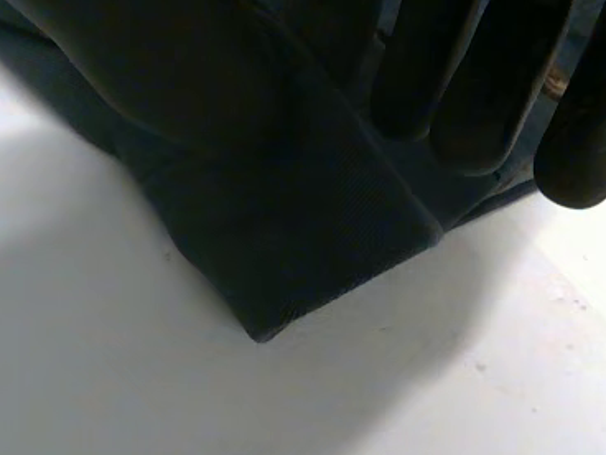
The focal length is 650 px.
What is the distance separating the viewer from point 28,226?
0.664 ft

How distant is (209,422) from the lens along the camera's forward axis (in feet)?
0.627

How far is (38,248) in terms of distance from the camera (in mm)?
200

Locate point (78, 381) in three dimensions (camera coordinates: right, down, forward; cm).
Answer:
(-6.0, 4.1, 18.6)

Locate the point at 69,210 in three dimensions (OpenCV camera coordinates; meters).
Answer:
(-0.071, -0.006, 0.209)

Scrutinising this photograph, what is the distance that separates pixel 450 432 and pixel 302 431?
51 millimetres

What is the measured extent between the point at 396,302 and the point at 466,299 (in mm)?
31

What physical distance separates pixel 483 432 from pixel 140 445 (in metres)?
0.110

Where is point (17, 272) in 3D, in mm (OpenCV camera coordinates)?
(-80, 13, 195)

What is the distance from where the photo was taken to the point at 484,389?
0.741 ft

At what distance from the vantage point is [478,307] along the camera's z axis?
24.4 centimetres

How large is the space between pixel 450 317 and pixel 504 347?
2.4 cm

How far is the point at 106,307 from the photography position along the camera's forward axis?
0.198 m

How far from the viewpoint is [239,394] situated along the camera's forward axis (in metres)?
0.198

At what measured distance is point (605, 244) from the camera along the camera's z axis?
29.0cm

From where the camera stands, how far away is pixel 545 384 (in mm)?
236

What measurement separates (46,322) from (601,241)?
0.233 meters
